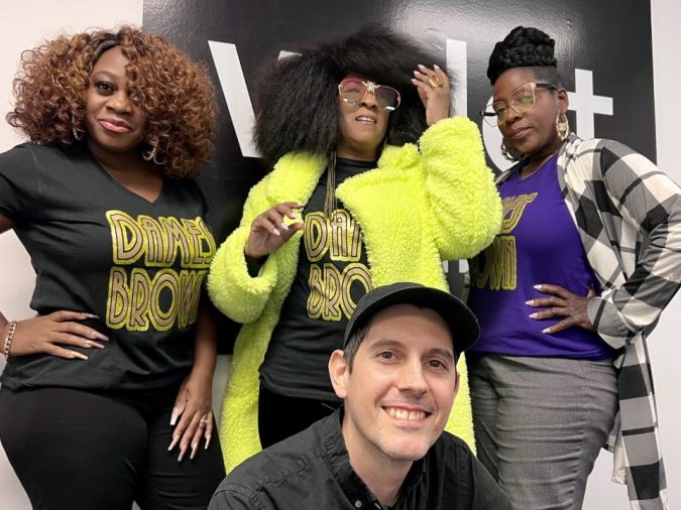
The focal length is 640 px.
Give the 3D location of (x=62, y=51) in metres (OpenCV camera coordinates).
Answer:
(-0.65, -0.48, 1.56)

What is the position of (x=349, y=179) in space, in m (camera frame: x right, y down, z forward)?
(0.02, -0.20, 1.67)

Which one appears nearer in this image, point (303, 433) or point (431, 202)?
point (303, 433)

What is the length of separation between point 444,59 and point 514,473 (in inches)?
45.0

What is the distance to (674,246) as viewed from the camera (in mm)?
1441

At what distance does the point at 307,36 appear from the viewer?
6.86ft

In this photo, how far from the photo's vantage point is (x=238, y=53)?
6.69 feet

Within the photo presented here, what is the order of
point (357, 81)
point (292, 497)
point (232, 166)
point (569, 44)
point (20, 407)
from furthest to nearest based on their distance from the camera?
point (569, 44)
point (232, 166)
point (357, 81)
point (20, 407)
point (292, 497)

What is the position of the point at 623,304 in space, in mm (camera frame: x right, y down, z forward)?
(670, 118, 1480)

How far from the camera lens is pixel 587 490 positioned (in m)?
2.38

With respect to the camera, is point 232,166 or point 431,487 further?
point 232,166

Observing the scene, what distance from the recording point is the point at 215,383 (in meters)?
2.00

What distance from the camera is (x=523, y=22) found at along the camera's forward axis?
238cm

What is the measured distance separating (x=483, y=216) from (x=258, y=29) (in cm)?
101

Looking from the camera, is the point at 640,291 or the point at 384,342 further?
the point at 640,291

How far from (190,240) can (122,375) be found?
1.13 ft

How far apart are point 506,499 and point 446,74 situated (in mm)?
1159

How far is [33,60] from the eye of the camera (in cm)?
158

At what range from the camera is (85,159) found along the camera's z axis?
1.53 meters

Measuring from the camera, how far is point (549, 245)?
156 cm

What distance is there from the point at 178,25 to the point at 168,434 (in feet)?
4.03

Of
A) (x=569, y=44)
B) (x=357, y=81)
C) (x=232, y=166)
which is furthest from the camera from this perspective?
(x=569, y=44)

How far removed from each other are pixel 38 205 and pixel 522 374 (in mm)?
1180
